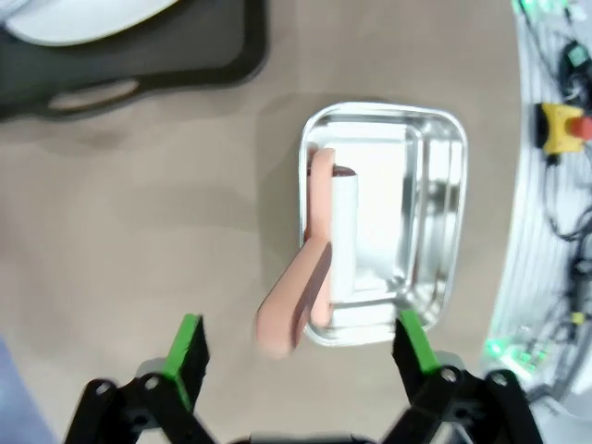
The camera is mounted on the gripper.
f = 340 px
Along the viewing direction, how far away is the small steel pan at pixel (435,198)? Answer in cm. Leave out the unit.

27.2

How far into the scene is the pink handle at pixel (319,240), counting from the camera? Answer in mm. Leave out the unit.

218

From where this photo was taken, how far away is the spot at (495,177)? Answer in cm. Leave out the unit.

30.1

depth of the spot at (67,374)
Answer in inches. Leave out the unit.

11.8

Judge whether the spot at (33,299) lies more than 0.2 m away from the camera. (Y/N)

Y

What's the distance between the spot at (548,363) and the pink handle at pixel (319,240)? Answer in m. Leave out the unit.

0.653

